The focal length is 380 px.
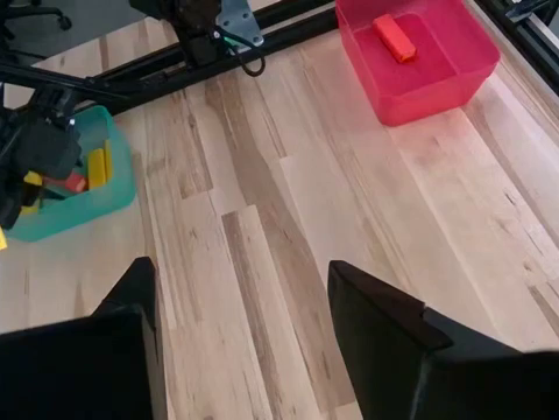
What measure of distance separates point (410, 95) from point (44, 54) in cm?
220.8

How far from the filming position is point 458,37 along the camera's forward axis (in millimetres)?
464

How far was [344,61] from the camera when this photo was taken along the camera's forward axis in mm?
520

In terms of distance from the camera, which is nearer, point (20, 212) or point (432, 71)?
point (20, 212)

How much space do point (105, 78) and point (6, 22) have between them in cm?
223.8

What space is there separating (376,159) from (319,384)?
0.25 meters

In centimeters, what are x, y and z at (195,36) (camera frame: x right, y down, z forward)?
(-11.2, -22.8, 48.9)

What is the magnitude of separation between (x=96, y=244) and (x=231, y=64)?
31.2 centimetres

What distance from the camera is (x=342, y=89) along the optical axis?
501mm

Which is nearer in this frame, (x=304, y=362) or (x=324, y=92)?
(x=304, y=362)

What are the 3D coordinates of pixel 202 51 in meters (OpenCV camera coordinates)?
(-0.107, -0.218, 0.512)

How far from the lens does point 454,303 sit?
14.86 inches

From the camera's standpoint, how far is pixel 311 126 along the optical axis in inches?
19.10

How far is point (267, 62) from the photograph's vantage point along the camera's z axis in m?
0.54

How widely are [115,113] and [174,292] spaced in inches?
11.80

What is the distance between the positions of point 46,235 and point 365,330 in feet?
1.69

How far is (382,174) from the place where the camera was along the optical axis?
1.454ft

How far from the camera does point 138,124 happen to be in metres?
0.54

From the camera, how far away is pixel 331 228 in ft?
1.40

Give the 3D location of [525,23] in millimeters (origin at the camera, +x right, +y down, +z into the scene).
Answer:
(297, -225, 478)

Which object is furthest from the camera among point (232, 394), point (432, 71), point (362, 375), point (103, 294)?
point (432, 71)

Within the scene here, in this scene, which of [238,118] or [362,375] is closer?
[362,375]

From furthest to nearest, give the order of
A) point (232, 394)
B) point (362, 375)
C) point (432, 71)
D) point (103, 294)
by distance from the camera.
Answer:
1. point (432, 71)
2. point (103, 294)
3. point (232, 394)
4. point (362, 375)
